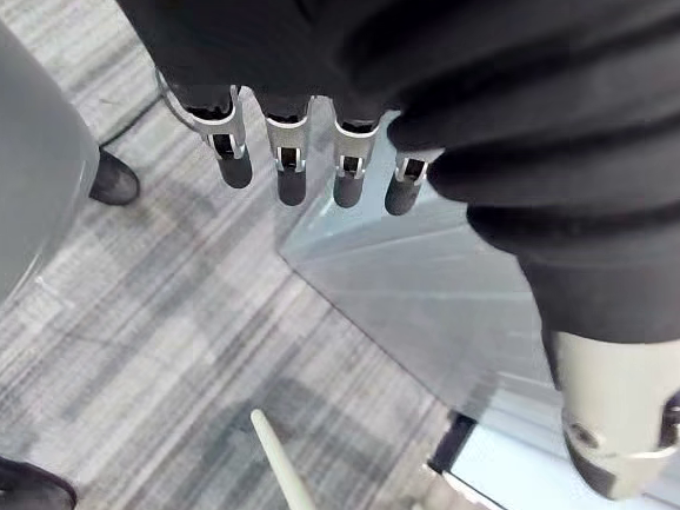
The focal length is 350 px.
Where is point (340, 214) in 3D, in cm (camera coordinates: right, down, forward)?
(0.1, -4.5, 40.4)

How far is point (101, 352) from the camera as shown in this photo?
20.46 inches

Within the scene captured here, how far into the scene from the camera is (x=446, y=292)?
13.03 inches

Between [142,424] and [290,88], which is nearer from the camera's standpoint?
[290,88]

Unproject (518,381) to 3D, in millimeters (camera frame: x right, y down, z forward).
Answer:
(215, 152, 414)

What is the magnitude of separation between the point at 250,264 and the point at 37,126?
17.42 inches

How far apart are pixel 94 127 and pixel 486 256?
22.64 inches

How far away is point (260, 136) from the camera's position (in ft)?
2.057

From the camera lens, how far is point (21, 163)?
0.162 metres

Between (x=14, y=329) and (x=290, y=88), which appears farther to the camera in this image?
(x=14, y=329)

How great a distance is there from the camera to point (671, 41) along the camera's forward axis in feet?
0.106

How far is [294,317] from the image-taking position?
624 mm

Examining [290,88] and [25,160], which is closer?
[290,88]

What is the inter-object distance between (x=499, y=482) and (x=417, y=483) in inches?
6.81

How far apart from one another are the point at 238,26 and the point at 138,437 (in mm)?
621

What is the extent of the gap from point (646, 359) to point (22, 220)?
0.228m

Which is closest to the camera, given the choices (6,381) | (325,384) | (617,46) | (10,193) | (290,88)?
(617,46)

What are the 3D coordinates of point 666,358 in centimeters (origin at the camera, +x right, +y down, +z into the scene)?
(6.0, 1.9, 6.2)

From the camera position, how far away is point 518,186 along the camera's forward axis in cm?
4.9

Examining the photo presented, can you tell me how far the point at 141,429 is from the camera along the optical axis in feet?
1.727

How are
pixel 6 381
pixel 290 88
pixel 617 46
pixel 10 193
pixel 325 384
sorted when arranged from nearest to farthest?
1. pixel 617 46
2. pixel 290 88
3. pixel 10 193
4. pixel 6 381
5. pixel 325 384

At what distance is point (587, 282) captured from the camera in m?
0.060

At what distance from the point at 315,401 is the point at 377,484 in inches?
8.51
